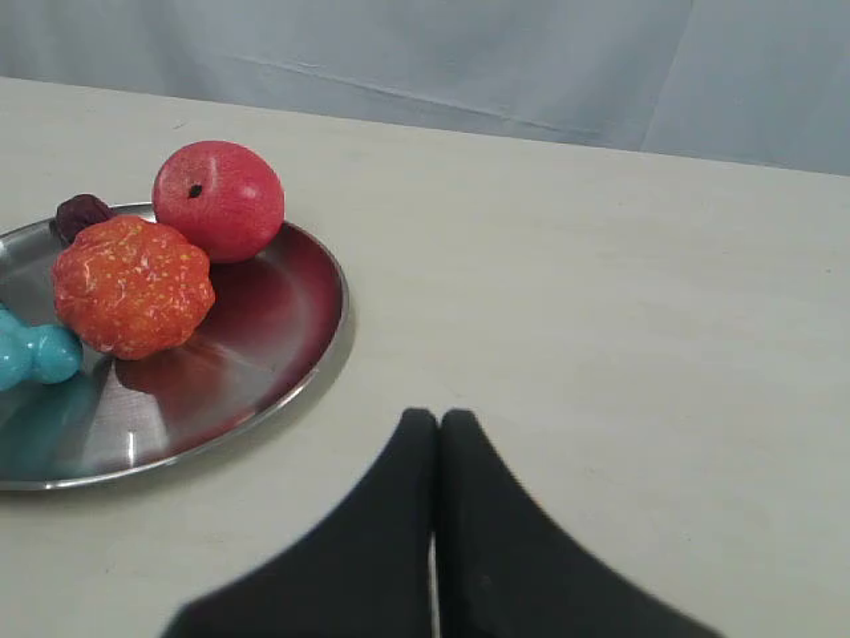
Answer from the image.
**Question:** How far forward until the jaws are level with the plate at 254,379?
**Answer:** 23.5 centimeters

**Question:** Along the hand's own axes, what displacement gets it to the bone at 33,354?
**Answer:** left 20.8 centimeters, then down 8.2 centimeters, then forward 22.2 centimeters

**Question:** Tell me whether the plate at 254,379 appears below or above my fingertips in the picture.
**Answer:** above

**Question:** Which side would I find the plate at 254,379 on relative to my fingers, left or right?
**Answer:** left

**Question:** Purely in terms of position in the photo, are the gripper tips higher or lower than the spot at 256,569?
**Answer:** higher

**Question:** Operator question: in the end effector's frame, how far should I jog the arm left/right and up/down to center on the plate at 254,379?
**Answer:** left 9.6 centimeters, then down 10.5 centimeters

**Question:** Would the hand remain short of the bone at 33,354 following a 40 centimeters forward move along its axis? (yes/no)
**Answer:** no

